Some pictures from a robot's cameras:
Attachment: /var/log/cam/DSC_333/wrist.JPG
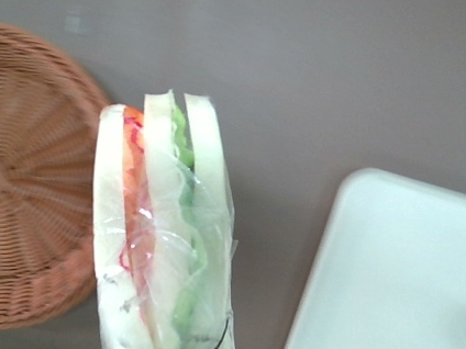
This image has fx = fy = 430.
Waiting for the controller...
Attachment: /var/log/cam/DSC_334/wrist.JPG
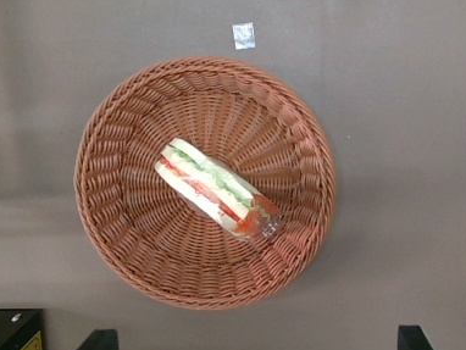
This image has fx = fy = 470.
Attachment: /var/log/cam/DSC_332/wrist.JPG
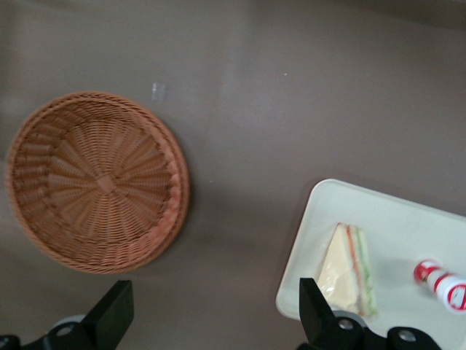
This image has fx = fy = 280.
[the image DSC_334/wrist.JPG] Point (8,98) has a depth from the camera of 24 inches.
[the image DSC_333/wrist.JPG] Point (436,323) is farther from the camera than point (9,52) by 4 inches.
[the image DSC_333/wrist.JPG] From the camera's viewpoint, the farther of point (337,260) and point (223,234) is point (337,260).
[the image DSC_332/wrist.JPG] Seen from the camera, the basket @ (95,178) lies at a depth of 20 inches.
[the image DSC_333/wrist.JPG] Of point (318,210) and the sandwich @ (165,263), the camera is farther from point (318,210).
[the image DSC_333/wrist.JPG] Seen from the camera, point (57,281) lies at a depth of 17 inches.
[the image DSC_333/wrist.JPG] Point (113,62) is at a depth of 17 inches.
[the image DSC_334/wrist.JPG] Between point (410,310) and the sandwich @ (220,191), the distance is 12 inches.
